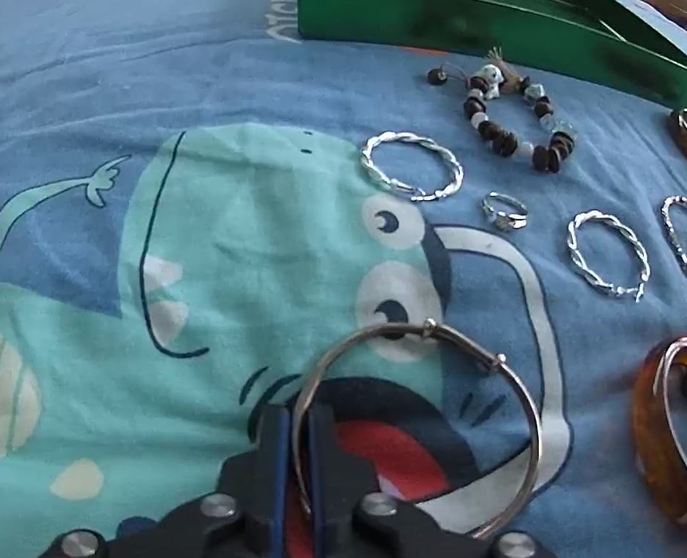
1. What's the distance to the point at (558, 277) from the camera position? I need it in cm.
About 14.3 cm
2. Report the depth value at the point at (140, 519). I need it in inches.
About 3.6 in
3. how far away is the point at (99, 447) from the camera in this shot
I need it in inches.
About 4.0 in
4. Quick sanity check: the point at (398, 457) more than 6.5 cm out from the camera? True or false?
True
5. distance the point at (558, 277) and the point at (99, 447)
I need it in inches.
About 6.0 in
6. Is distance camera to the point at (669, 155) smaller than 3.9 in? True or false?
False
